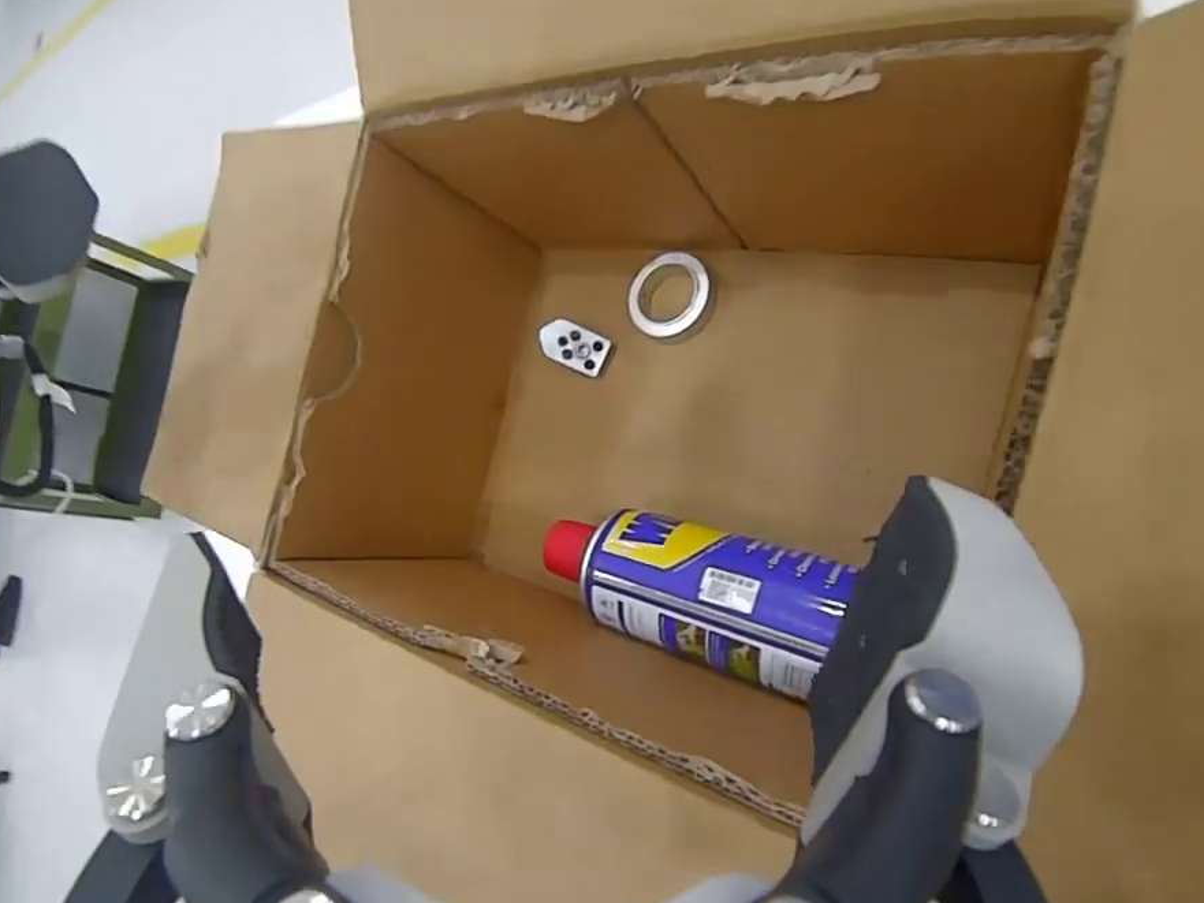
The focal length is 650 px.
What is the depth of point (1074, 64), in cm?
16.4
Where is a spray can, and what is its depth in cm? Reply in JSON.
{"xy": [746, 608], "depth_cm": 27.6}
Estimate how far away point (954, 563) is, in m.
0.08
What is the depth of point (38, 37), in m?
3.11
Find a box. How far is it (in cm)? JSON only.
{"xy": [832, 56], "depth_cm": 19.3}
